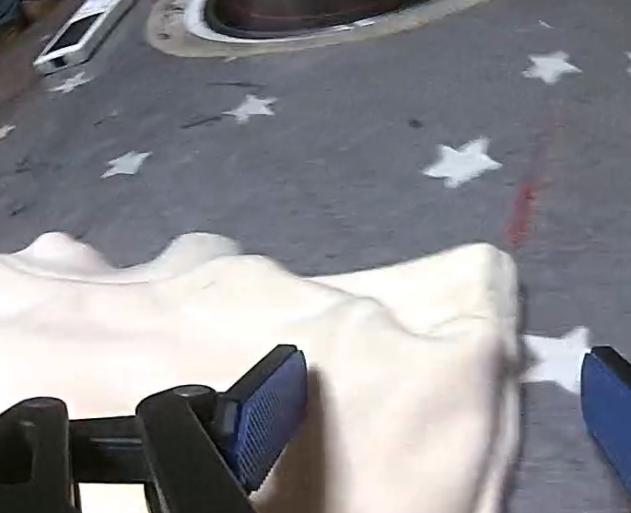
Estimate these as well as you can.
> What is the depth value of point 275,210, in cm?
26.6 cm
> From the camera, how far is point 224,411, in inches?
4.2 in
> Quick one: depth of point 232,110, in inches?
13.2 in
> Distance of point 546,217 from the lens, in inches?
8.6 in
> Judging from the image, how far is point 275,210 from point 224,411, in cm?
16.6 cm
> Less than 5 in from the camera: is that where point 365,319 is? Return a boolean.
False
